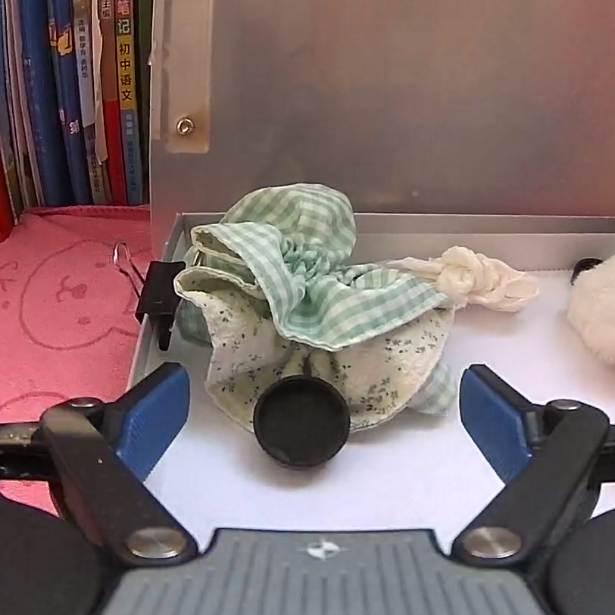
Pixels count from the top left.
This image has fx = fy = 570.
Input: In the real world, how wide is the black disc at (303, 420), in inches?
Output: 1.3
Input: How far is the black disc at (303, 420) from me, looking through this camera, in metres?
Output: 0.191
